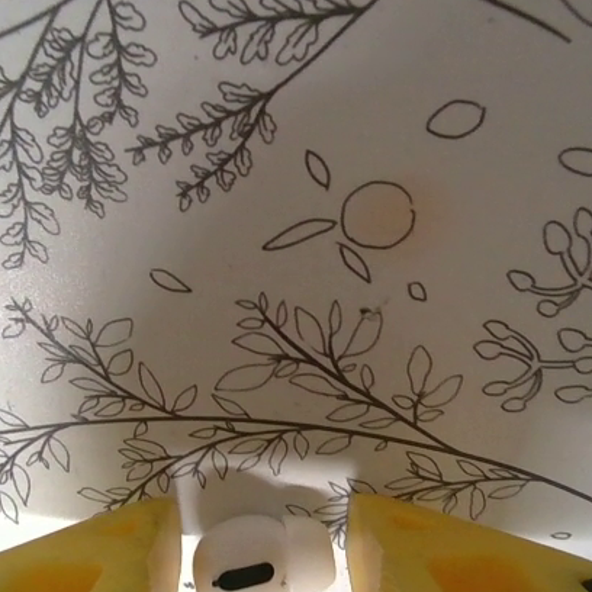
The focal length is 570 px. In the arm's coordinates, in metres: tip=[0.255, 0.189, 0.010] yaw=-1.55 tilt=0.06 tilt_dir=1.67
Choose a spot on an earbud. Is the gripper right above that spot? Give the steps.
Earbud: at (260, 563)
Spot straight below the gripper: (263, 521)
Error right in the picture ≈ 0.000 m
Error up in the picture ≈ 0.001 m
Picture right, in the arm's axes = (cos(yaw), sin(yaw)) = (cos(-1.55), sin(-1.55)) = (0.021, -1.000)
Picture up, in the arm's axes = (-sin(yaw), cos(yaw)) = (1.000, 0.021)
Move = error right × picture right + error up × picture up = 0.000 × (0.021, -1.000) + 0.001 × (1.000, 0.021) = (0.001, 0.000) m
Target = tip + move = (0.255, 0.189) + (0.001, 0.000) = (0.256, 0.189) m
Distance to move = √(0.001² + 0.000²) = 0.001 m
Lined up (within 0.02 m)? 0.001 < 0.02, so yes
